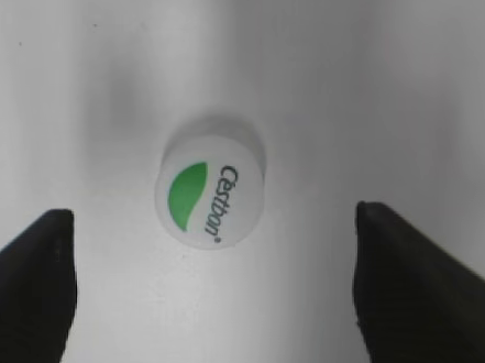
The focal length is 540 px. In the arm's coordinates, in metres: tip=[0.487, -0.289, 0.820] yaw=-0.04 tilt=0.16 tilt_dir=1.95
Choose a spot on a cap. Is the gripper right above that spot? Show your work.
Cap: at (208, 191)
Where the gripper would land: (219, 198)
Offset right in the image ≈ -0.003 m
Offset up in the image ≈ 0.002 m
Image right, in the arm's axes = (cos(yaw), sin(yaw)) = (cos(-0.04), sin(-0.04)) = (0.999, -0.040)
Image up, in the arm's axes = (-sin(yaw), cos(yaw)) = (0.040, 0.999)
Move = offset right * image right + offset up * image up = -0.003 * (0.999, -0.040) + 0.002 * (0.040, 0.999) = (-0.003, 0.002) m
Target = tip + move = (0.487, -0.289) + (-0.003, 0.002) = (0.484, -0.287) m
Distance to move = sqrt((-0.003)^2 + 0.002^2) = 0.004 m
Lined up (within 0.02 m)? 0.004 < 0.02, so yes
